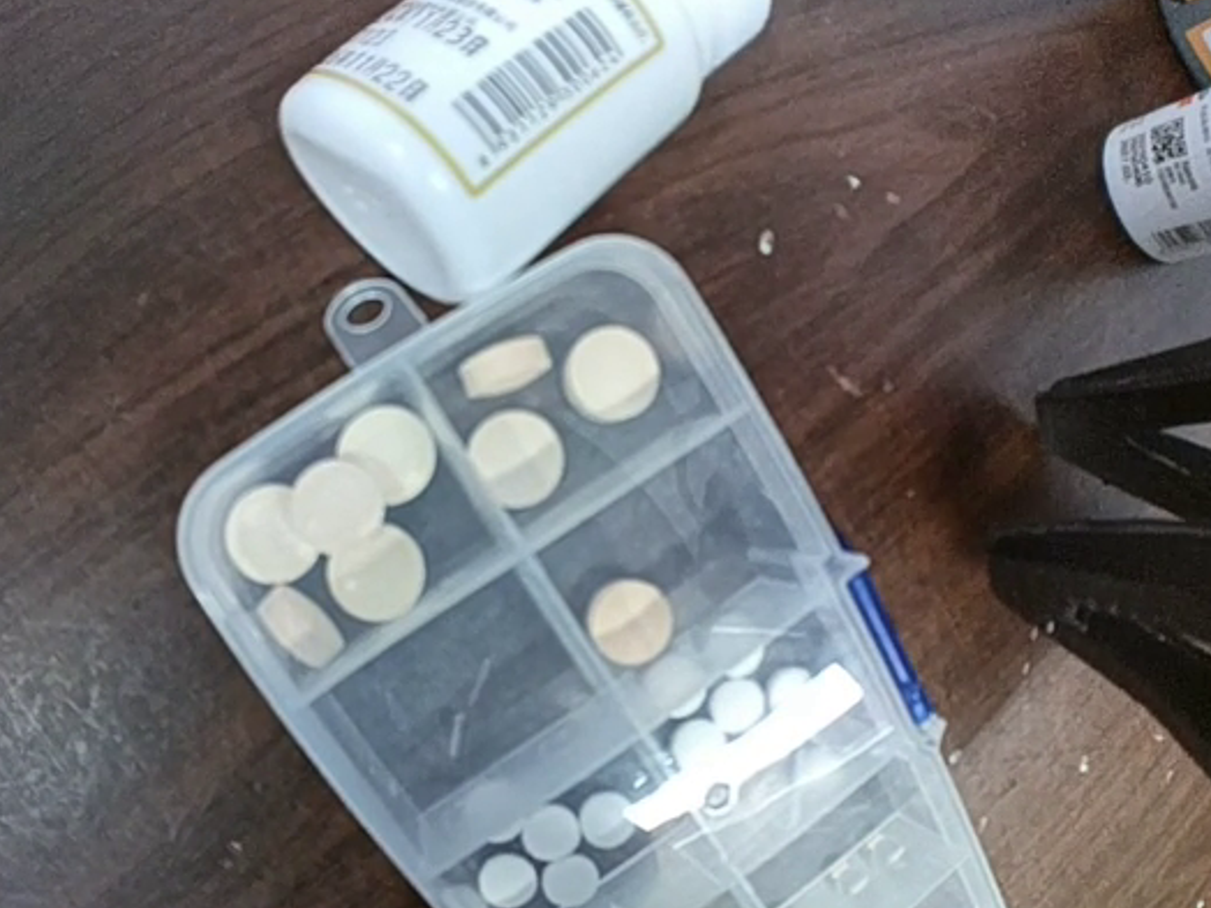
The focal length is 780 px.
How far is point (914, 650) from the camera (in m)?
0.120
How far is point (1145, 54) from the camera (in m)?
0.131
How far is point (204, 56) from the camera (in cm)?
8.7
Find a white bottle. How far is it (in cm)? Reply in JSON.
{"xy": [481, 114], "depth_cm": 6.6}
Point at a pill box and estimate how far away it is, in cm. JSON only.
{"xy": [486, 731], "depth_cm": 9.5}
